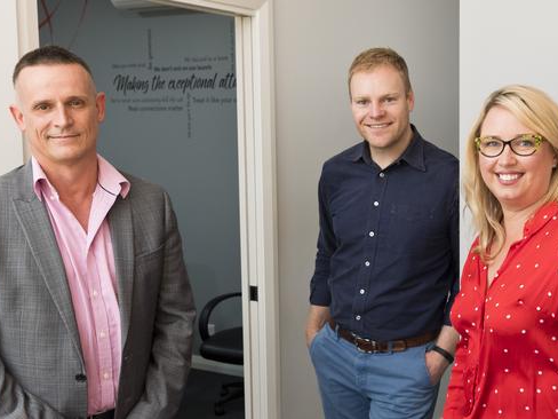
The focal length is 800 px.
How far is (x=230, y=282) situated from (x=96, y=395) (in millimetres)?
3735

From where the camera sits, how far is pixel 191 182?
582 centimetres

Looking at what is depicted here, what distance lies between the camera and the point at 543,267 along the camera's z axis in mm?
1671

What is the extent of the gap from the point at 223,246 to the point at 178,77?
124 cm

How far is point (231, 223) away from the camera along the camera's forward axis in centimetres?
570

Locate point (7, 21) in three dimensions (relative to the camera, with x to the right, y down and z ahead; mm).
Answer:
(-755, -523, 2260)

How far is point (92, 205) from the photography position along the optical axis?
6.80ft

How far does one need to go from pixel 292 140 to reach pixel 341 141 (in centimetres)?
39

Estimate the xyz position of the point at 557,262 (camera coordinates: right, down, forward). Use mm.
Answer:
(575, 110, 1644)

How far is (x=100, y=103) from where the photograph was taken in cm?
209

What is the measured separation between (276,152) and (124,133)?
280cm

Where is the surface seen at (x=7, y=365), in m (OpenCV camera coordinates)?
(-0.64, 0.37, 1.92)

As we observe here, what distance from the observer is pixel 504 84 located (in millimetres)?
2387

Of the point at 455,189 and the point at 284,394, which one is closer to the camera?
the point at 455,189

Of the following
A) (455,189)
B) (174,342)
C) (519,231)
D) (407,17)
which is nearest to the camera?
(519,231)

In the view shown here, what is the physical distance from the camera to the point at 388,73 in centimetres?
263

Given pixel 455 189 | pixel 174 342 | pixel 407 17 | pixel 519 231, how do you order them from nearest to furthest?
1. pixel 519 231
2. pixel 174 342
3. pixel 455 189
4. pixel 407 17

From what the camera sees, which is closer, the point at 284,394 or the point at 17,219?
the point at 17,219

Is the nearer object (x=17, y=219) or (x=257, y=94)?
(x=17, y=219)

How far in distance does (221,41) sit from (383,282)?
3250 mm

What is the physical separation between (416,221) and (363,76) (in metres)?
0.51

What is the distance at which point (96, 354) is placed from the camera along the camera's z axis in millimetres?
2030

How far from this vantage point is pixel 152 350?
7.23ft
